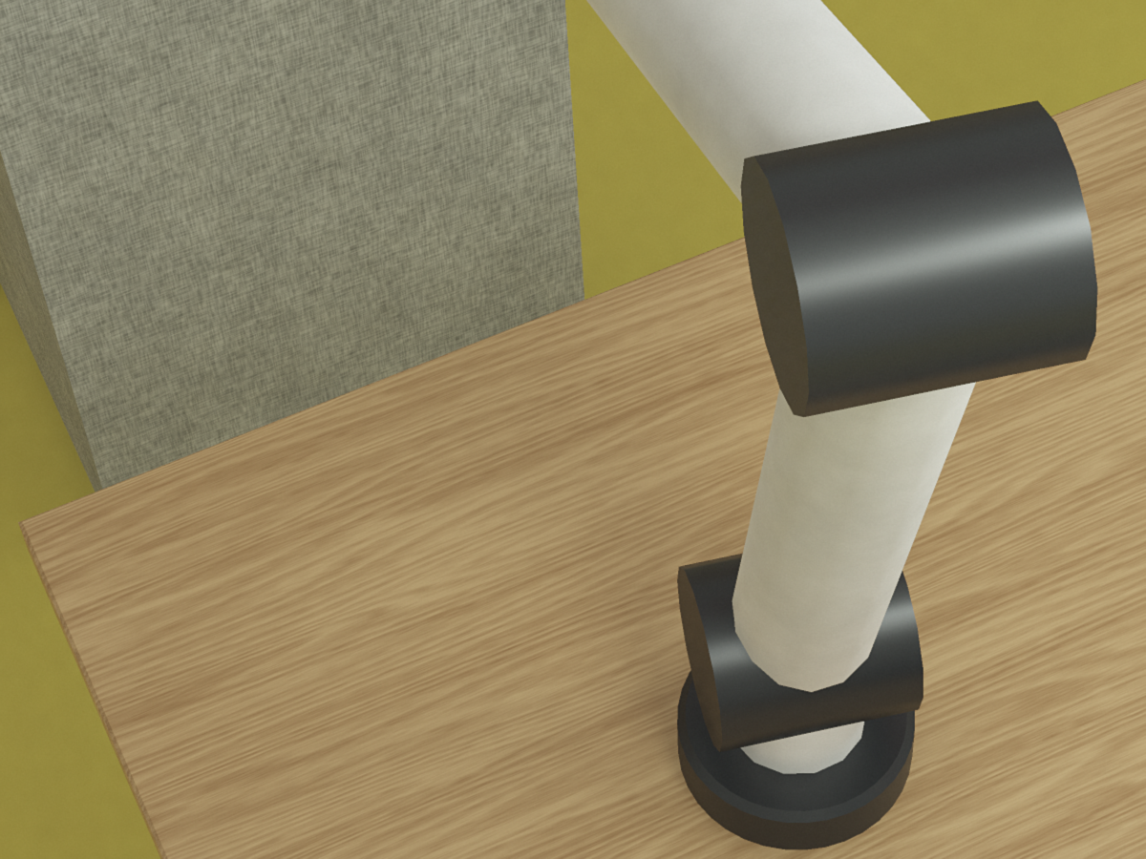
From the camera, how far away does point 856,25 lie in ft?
9.207

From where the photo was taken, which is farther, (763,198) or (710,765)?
(710,765)

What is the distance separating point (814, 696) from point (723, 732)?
0.043 meters

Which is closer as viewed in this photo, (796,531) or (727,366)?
(796,531)

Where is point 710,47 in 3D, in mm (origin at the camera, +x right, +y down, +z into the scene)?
(48, -132, 1037)

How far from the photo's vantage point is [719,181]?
8.865 ft

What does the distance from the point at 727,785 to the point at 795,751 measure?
38mm

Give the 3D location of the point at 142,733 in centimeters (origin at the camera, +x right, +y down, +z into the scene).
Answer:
(-21.1, 14.9, 146.8)

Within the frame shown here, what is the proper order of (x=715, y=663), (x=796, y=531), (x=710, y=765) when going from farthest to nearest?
(x=710, y=765)
(x=715, y=663)
(x=796, y=531)

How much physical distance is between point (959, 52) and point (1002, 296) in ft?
6.225

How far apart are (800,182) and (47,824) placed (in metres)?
1.552

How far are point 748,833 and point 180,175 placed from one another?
934mm

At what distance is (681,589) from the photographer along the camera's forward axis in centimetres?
137.4

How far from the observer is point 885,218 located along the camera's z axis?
91.8 cm

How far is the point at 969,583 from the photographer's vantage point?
149.8cm

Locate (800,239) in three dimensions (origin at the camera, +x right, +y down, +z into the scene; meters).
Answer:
(0.070, -0.058, 0.915)

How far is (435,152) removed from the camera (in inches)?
90.01

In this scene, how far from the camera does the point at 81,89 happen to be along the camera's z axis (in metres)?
2.072

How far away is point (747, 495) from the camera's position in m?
1.535

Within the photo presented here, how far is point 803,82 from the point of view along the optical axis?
0.995 meters

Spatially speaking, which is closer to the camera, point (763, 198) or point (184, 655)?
point (763, 198)

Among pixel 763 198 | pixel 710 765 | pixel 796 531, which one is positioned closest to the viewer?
pixel 763 198

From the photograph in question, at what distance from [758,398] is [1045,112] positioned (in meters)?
0.635
